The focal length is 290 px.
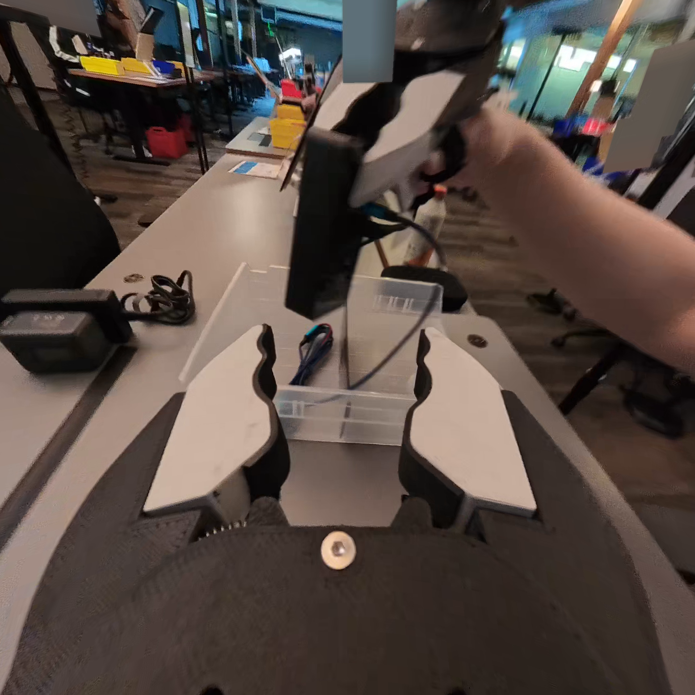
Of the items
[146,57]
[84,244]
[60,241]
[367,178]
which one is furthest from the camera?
[146,57]

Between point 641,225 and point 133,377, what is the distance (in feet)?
1.75

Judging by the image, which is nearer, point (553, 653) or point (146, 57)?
point (553, 653)

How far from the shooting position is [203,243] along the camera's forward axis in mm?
682

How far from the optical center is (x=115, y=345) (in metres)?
0.39

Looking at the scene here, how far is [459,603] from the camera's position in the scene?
0.04 metres

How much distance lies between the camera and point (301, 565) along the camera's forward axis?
48 mm

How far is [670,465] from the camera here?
1.24 metres

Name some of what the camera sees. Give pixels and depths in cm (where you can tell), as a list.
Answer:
- thin dark cable [395, 349]
- clear plastic tray [338, 413]
- bundled blue USB cable [316, 353]
- black power brick [56, 331]: 31.2 cm
- bottle [428, 225]
- coiled black cable [169, 300]

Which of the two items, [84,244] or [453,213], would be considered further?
[453,213]

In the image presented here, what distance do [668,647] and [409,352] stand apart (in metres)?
0.35

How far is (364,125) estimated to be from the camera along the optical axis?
0.19 meters

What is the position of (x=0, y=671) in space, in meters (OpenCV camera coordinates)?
(-0.214, 0.200, 0.180)

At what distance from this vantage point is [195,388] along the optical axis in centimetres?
9.1

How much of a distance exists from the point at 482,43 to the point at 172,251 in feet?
2.16

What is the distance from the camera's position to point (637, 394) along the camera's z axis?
4.880 ft

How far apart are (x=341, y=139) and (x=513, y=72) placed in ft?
20.11

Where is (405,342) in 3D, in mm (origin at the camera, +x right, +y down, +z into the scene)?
(86, -8, 435)
